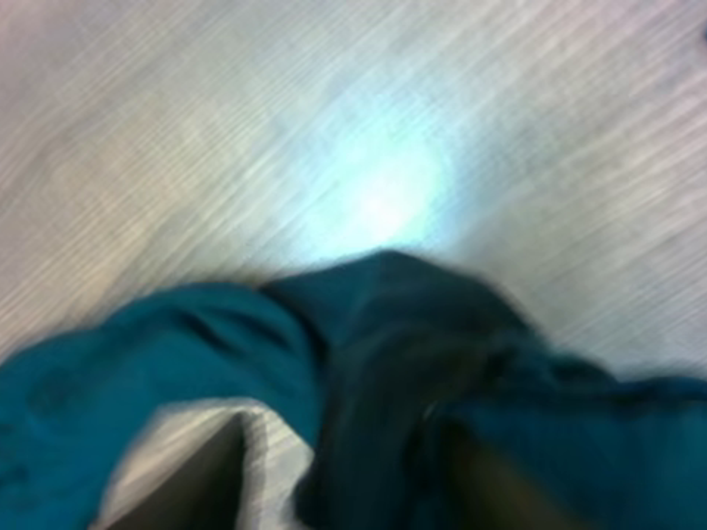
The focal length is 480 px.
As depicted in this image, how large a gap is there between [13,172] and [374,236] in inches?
10.65

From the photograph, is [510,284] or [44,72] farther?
[44,72]

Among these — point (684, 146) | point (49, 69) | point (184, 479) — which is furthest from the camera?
point (49, 69)

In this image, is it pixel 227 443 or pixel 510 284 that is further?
pixel 510 284

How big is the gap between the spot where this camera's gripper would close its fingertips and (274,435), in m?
0.24

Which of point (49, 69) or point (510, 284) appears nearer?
point (510, 284)

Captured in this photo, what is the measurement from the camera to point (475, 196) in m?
0.28

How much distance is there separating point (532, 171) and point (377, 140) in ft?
0.30

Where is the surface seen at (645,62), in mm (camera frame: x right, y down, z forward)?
(161, -112, 264)

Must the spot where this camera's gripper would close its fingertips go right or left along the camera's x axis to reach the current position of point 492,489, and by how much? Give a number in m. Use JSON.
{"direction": "right", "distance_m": 0.021}

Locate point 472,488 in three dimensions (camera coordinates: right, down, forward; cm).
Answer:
(1.6, 3.0, 6.5)

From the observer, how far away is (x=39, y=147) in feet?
1.10

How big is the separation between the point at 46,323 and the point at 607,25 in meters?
0.41

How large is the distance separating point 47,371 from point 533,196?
346 millimetres

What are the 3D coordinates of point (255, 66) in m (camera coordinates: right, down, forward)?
(-0.063, -0.127, 0.304)

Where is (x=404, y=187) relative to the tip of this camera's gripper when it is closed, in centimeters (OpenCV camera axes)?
(3.3, -8.1, 19.7)

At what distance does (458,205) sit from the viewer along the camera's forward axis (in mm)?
286

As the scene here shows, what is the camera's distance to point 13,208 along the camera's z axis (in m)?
0.34

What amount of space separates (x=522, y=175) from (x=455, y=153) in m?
0.04

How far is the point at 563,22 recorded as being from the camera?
0.27 metres

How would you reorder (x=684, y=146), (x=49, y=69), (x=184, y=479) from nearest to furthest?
(x=184, y=479), (x=684, y=146), (x=49, y=69)

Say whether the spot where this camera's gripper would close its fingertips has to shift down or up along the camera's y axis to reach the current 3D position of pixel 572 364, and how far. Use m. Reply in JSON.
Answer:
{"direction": "down", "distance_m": 0.023}

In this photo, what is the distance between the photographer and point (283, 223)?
307 mm

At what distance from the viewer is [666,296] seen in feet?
0.88

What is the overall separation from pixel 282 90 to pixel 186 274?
0.14 m

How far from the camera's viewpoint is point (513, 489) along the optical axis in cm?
6.3

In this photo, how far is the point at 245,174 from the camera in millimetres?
309
